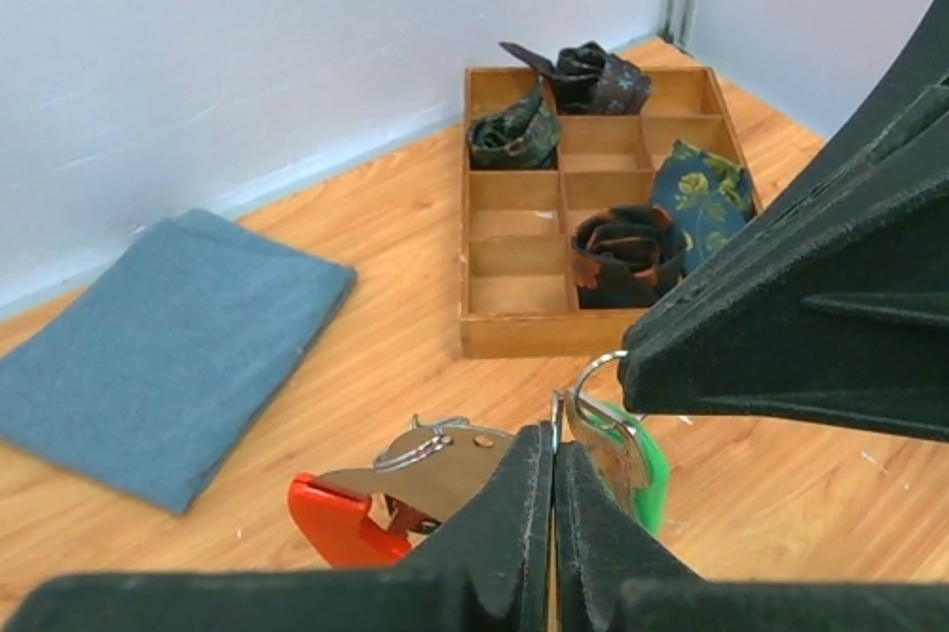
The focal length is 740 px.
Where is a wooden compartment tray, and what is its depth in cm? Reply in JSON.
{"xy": [521, 312], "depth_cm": 61.7}
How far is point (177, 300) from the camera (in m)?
0.60
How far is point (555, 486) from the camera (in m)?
0.12
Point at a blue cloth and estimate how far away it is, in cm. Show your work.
Pixel: (147, 382)
Opposite edges: (60, 464), (237, 227)
Size in the image = √((237 - 60)² + (464 - 227)²) = 296 px
Real size ≈ 23.7 cm
Depth = focal length · real size / size in the image = 740 · 23.7 / 296 = 59.2 cm
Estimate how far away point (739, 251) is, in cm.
13.9
